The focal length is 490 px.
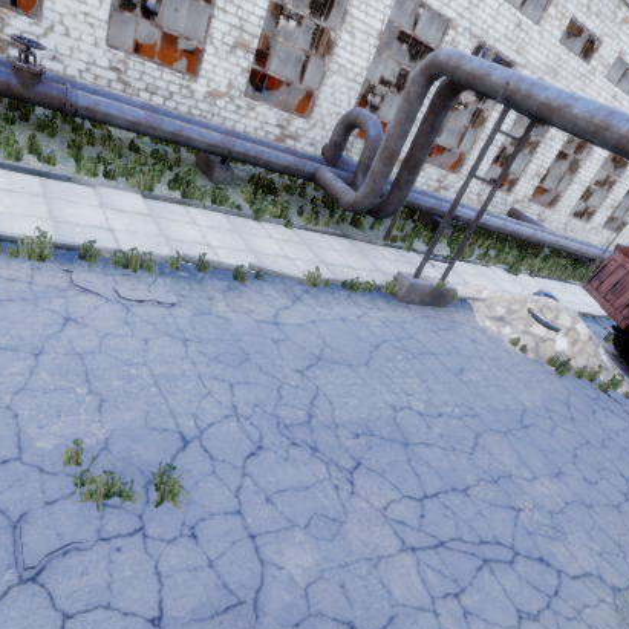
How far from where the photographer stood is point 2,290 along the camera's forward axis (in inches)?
274

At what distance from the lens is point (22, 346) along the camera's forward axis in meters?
6.15

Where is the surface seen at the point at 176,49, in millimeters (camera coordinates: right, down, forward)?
(-4994, -9533, 19256)

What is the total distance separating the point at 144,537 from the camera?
4.52 metres

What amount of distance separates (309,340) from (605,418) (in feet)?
24.6

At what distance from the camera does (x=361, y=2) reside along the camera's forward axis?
18.3 metres

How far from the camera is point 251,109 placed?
18562 millimetres

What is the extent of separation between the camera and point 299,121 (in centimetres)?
1962

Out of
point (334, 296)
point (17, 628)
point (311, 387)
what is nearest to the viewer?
point (17, 628)

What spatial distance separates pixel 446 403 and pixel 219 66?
14037 millimetres

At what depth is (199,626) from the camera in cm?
392

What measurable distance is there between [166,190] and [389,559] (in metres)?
10.4

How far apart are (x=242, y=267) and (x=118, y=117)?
19.1 feet

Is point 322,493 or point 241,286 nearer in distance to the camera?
point 322,493

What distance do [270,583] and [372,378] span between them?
4.59 meters

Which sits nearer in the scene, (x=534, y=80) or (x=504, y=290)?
(x=534, y=80)

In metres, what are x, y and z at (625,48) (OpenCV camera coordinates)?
(15.36, -12.96, 25.19)

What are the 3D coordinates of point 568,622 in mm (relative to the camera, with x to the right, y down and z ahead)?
(3082, 3733, 5466)

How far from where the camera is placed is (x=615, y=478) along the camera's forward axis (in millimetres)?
8886

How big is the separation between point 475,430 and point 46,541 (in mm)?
6743

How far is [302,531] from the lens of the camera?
523cm

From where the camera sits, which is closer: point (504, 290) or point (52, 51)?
point (52, 51)

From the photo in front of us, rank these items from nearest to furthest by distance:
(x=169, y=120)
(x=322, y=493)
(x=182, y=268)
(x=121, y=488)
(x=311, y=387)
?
(x=121, y=488), (x=322, y=493), (x=311, y=387), (x=182, y=268), (x=169, y=120)
